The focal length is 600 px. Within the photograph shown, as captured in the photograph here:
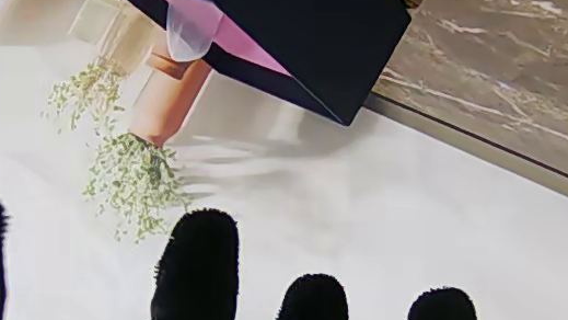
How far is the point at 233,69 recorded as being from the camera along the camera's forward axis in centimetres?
43.3

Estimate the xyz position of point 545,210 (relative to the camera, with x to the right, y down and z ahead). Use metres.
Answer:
(0.245, 0.050, 0.575)

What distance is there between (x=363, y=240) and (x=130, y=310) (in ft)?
0.994

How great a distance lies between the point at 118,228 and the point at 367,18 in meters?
0.515

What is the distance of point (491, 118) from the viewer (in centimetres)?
47.3

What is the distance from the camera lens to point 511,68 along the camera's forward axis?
369 millimetres

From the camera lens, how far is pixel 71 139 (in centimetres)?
82.9

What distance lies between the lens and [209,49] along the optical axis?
44.0 centimetres

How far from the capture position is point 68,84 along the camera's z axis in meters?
0.863

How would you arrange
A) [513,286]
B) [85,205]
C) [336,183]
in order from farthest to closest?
1. [85,205]
2. [336,183]
3. [513,286]

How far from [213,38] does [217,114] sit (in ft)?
1.048

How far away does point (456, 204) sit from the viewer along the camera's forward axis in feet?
1.996

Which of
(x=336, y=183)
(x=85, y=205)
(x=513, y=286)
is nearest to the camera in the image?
(x=513, y=286)

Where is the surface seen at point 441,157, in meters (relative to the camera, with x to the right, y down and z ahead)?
(0.160, 0.000, 0.629)

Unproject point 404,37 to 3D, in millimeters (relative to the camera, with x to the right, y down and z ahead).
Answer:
(79, -79, 415)

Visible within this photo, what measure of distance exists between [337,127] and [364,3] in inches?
13.61

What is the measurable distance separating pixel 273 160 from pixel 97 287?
0.921ft

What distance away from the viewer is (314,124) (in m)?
0.691

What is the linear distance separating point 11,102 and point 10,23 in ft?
0.486

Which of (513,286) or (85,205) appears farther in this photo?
(85,205)

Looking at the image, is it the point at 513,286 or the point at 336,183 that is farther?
the point at 336,183

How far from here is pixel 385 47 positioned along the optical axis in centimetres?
36.7
